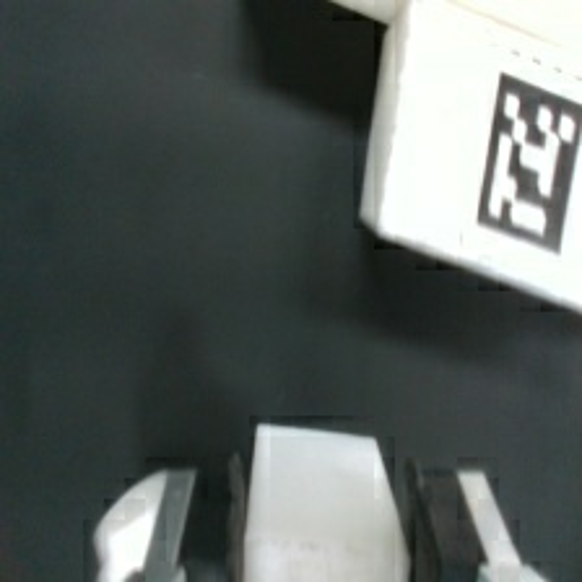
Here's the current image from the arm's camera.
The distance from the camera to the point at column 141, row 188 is 12.5cm.
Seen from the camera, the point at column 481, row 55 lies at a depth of 9.1cm.
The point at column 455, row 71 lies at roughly 9.1cm from the camera.
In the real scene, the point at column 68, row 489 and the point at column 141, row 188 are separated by 6.2cm, point to point.
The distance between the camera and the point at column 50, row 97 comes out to 12.3cm.
